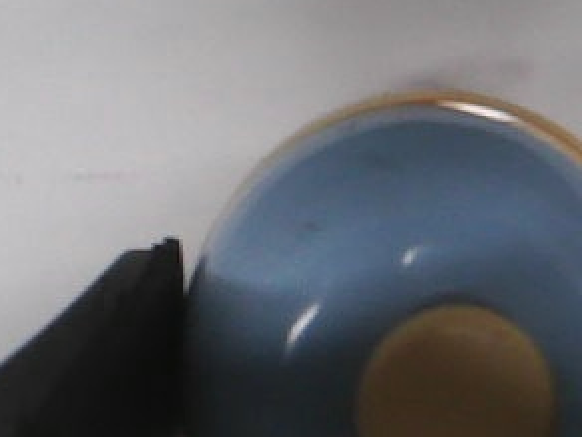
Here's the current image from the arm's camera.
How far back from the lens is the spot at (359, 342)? Approx. 9.9 cm.
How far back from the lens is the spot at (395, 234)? Approx. 9.8 cm.
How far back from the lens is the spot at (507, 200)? Approx. 9.9 cm.
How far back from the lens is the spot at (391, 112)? Approx. 10.8 cm.
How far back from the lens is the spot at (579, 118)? Approx. 18.7 cm.
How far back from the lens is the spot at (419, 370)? Approx. 9.7 cm.
